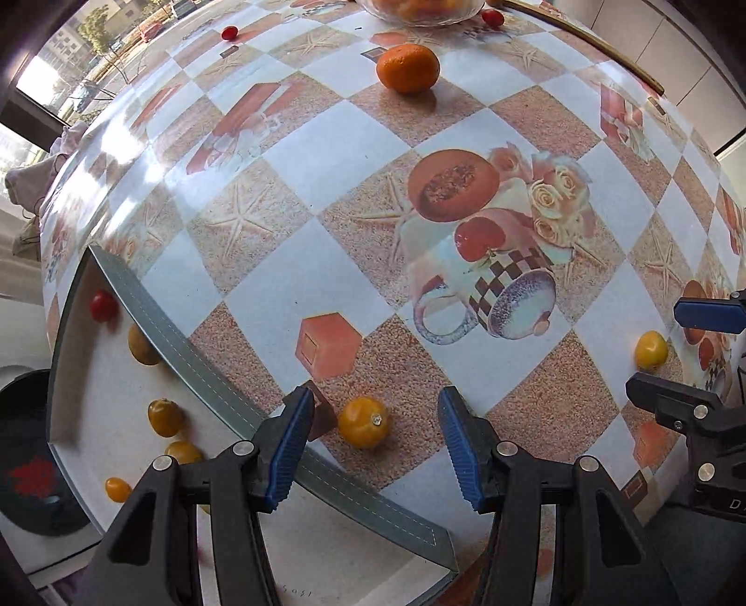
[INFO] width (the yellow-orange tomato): 2.2 cm.
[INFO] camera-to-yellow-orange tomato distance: 10.9 cm.
